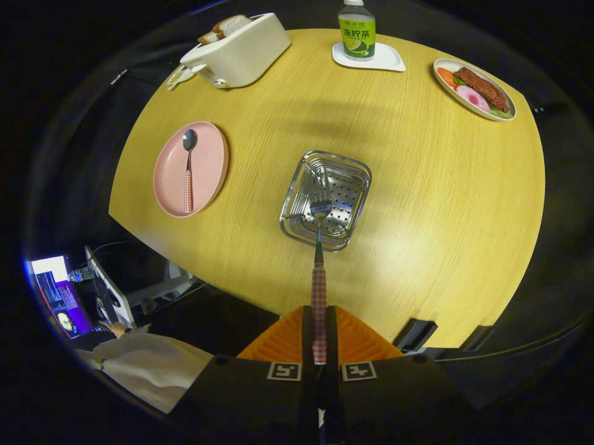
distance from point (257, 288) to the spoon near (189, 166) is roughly 0.305 m
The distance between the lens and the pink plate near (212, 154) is 0.344 m.
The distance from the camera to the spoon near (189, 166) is 0.359 m.
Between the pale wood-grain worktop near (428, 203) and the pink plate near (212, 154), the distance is 0.385 m.
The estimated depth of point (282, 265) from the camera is 0.324 m.
